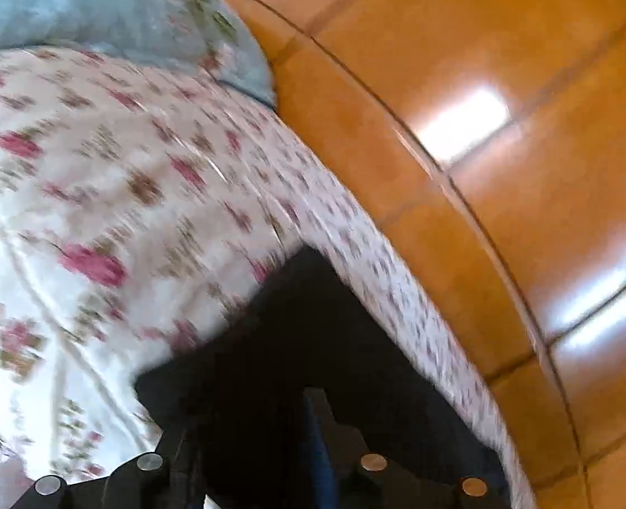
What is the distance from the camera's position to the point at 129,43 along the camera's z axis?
0.328m

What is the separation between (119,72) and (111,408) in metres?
0.313

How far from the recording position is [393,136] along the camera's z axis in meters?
0.619

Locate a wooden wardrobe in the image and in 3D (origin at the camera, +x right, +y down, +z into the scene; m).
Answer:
[520,139], at (0.393, -0.226, 0.534)

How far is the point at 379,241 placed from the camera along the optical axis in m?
0.562

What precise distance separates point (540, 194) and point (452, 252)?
21.7 cm

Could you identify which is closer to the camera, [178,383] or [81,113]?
[178,383]

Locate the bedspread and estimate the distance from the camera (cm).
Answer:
[73, 195], 14.7 cm

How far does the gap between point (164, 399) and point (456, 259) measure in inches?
23.88

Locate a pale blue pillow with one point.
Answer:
(18,10)

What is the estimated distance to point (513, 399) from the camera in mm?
614

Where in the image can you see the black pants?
(297, 329)

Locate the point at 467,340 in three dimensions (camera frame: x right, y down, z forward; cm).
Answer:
(32.1, 16.4, 63.8)

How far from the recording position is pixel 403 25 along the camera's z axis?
21.93 inches

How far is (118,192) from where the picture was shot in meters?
0.171

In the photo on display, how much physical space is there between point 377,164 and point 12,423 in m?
0.652

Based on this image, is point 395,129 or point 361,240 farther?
point 395,129

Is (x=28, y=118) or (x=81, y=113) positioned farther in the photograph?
(x=81, y=113)

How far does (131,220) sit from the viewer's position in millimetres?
167

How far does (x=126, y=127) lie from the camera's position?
0.218m

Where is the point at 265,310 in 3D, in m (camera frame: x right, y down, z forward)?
(-0.028, 0.033, 0.202)
